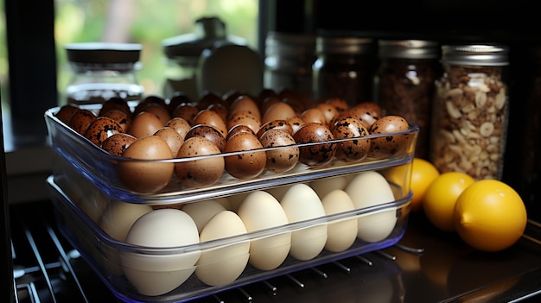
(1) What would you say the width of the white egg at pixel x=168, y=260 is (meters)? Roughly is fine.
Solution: 0.06 meters
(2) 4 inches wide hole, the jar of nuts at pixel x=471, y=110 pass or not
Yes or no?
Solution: Yes
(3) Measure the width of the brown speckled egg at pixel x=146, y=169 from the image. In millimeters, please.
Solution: 38 millimeters
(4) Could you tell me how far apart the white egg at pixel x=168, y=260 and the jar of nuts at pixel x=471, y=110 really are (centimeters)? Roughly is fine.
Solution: 35 centimeters
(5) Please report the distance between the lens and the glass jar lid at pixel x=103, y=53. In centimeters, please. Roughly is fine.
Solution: 90 centimeters
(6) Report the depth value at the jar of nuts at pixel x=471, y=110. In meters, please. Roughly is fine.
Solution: 0.81 meters
